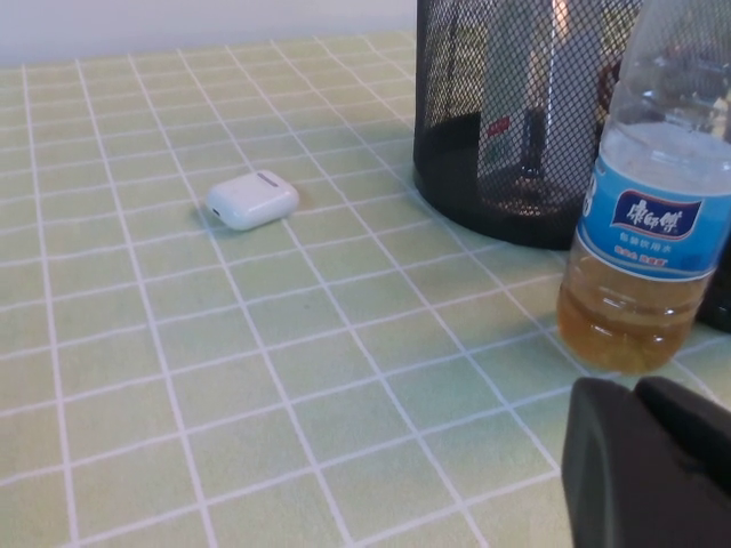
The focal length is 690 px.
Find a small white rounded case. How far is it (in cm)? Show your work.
Position in the image: (252, 200)
Edge pixels: (214, 213), (291, 186)
Span in pixels = √((291 - 214)² + (213 - 186)²) = 82 px
True span ≈ 5.3 cm
Depth = focal length × true span / span in pixels = 690 × 5.3 / 82 = 44.6 cm
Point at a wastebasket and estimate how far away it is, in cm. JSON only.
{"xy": [514, 126], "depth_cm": 41.3}
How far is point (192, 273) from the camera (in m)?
0.406
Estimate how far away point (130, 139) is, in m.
0.543
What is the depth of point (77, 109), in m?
0.585
